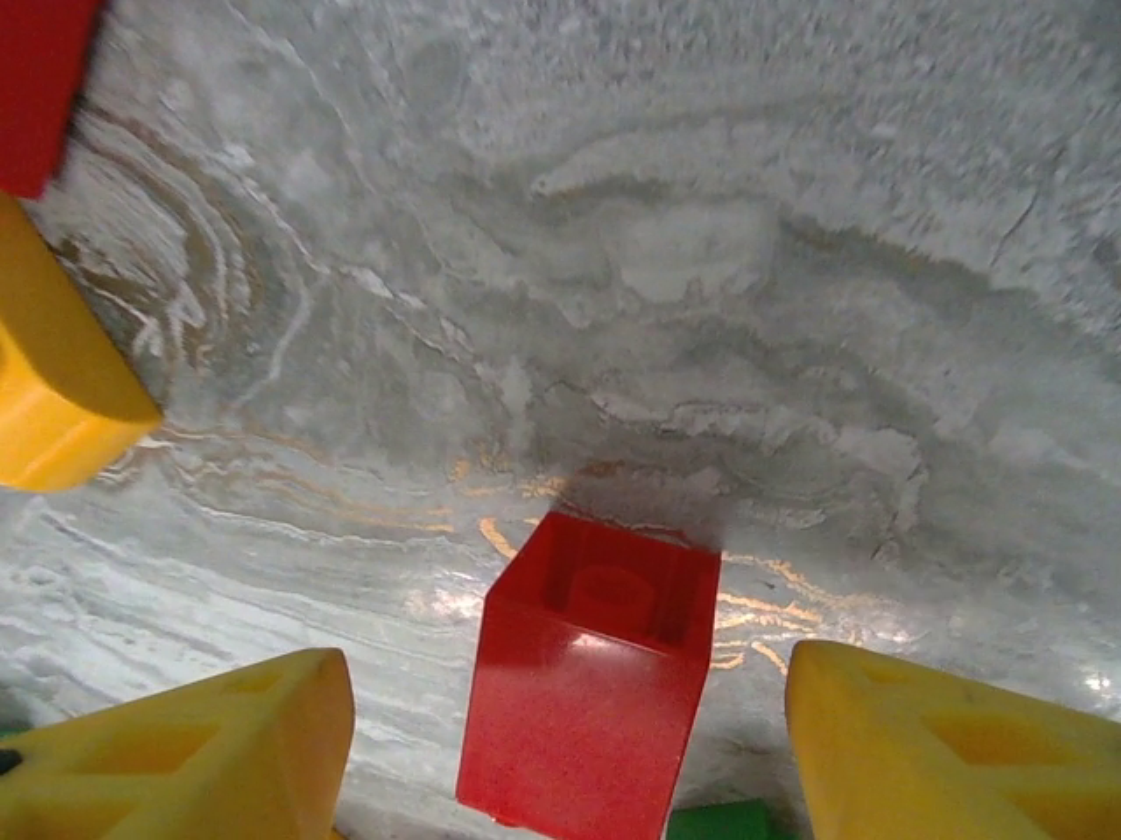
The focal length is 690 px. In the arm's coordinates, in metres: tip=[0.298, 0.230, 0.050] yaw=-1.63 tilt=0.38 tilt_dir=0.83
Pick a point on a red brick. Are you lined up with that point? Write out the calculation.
Red brick: pixel (587, 692)
Spot straight below the gripper: (571, 677)
Gap right in the image ~ 0.003 m
Gap up in the image ~ -0.002 m
Image right, in the arm's axes = (cos(yaw), sin(yaw)) = (cos(-1.63), sin(-1.63)) = (-0.059, -0.998)
Image up, in the arm's axes = (-sin(yaw), cos(yaw)) = (0.998, -0.059)
Move = gap right * image right + gap up * image up = 0.003 * (-0.059, -0.998) + (-0.002) * (0.998, -0.059) = (-0.002, -0.003) m
New position = tip + move = (0.298, 0.230) + (-0.002, -0.003) = (0.296, 0.227) m
Length of the move = sqrt((-0.002)**2 + (-0.003)**2) = 0.004 m
Lined up (within 0.02 m)? 0.004 < 0.02, so yes
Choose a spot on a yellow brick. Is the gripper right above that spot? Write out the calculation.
Yellow brick: pixel (53, 387)
Spot straight below the gripper: (571, 677)
Gap right in the image ~ -0.100 m
Gap up in the image ~ 0.036 m
Image right, in the arm's axes = (cos(yaw), sin(yaw)) = (cos(-1.63), sin(-1.63)) = (-0.059, -0.998)
Image up, in the arm's axes = (-sin(yaw), cos(yaw)) = (0.998, -0.059)
Move = gap right * image right + gap up * image up = -0.100 * (-0.059, -0.998) + 0.036 * (0.998, -0.059) = (0.042, 0.098) m
New position = tip + move = (0.298, 0.230) + (0.042, 0.098) = (0.340, 0.328) m
Length of the move = sqrt(0.042**2 + 0.098**2) = 0.107 m
Lined up (within 0.02 m)? 0.107 >= 0.02, so no
